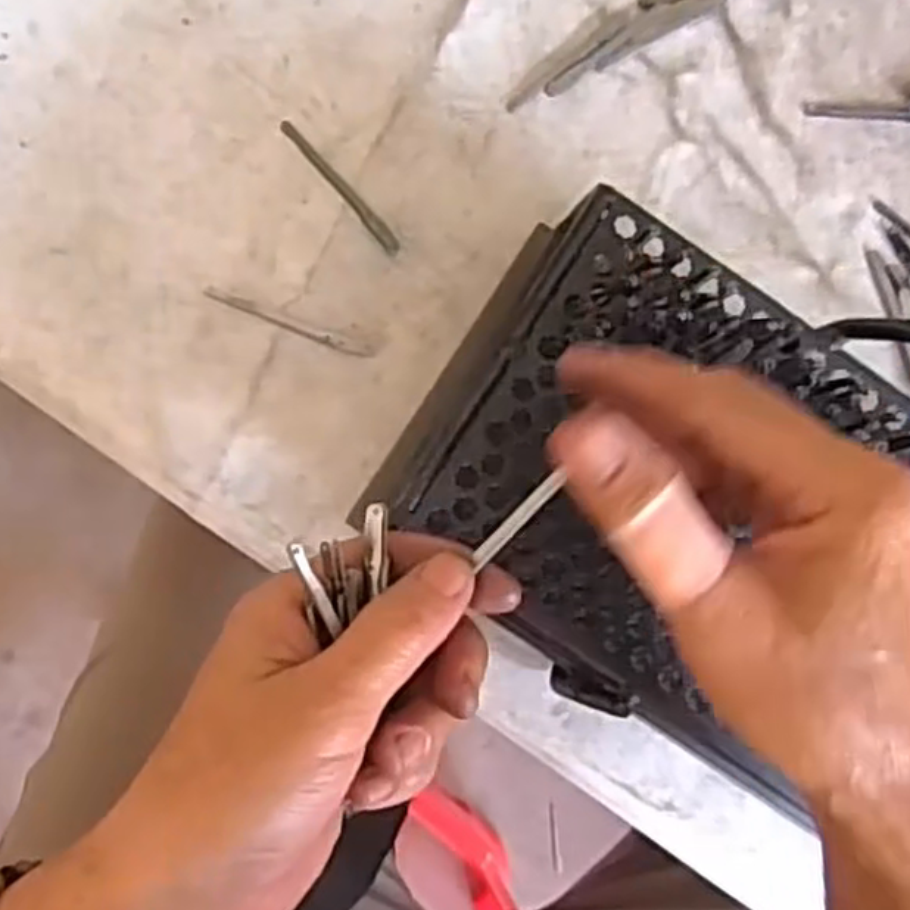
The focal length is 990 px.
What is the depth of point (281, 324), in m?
0.38
